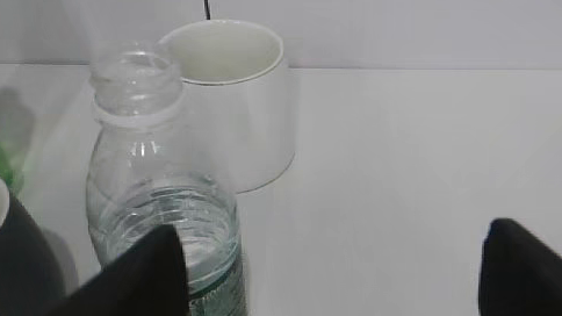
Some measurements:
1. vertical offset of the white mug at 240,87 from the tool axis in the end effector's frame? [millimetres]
It's 31 millimetres down.
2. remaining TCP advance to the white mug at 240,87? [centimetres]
Approximately 21.6 centimetres.
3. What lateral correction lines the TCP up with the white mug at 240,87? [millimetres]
It comes to 52 millimetres to the left.
